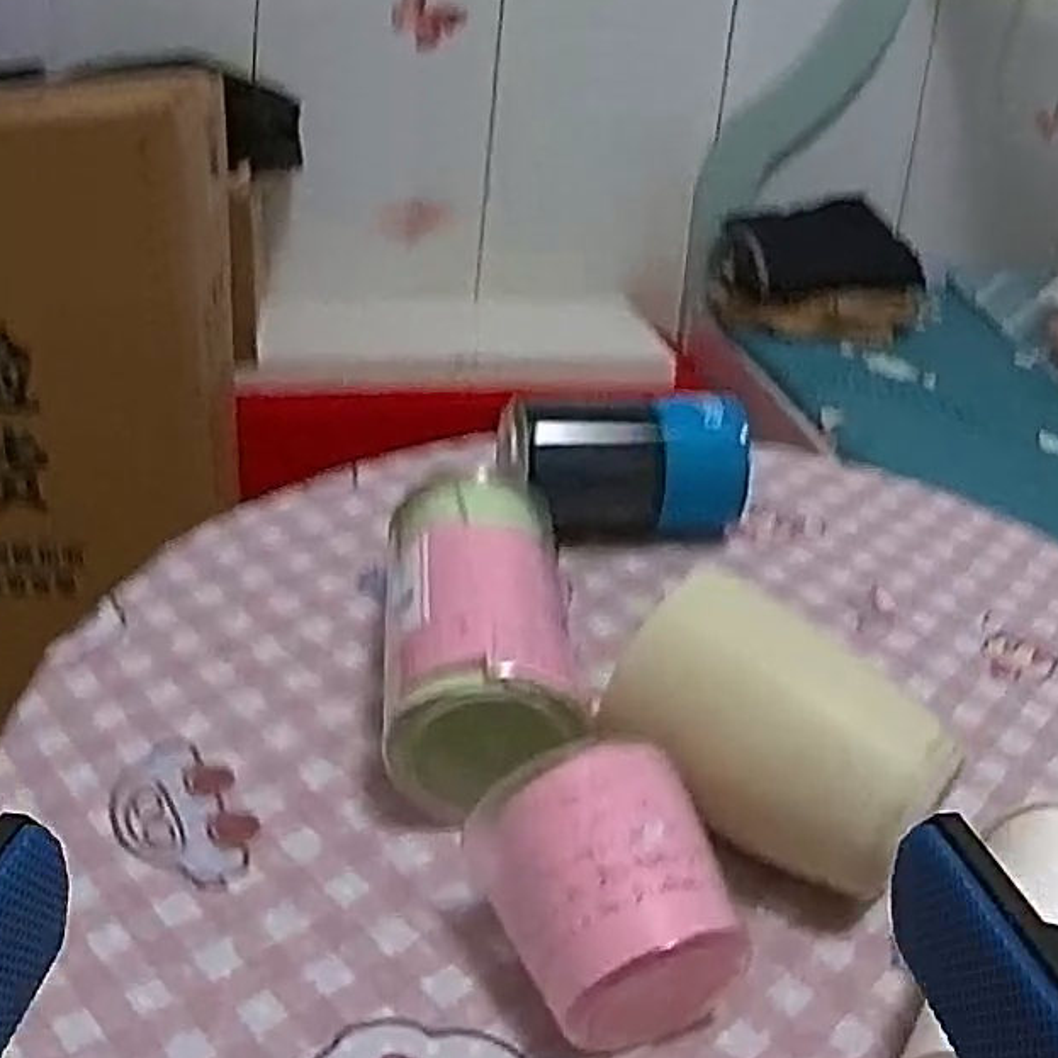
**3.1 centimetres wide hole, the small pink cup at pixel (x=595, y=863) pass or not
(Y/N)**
N

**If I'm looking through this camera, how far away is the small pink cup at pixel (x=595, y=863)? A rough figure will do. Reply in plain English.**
Approximately 26 centimetres.

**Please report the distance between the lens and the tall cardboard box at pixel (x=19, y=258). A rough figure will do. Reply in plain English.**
Close to 95 centimetres.

